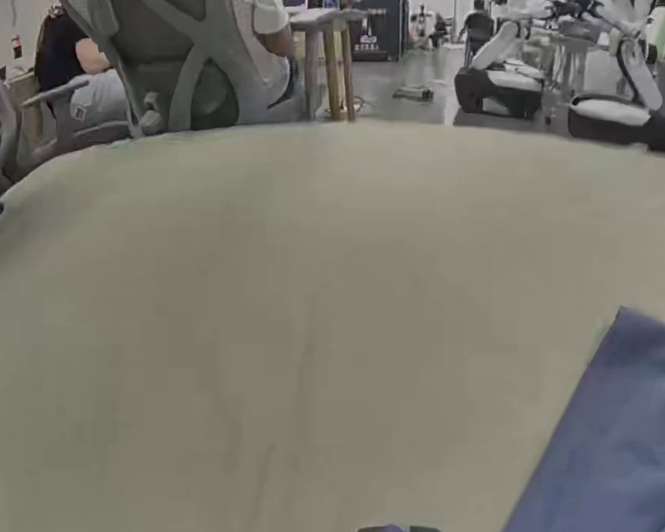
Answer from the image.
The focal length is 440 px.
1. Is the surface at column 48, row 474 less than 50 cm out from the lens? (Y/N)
Y
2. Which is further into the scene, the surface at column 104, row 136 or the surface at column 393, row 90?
the surface at column 393, row 90
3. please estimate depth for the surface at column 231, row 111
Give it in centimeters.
109.2 cm
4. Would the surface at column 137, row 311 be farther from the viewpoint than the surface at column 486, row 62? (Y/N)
N
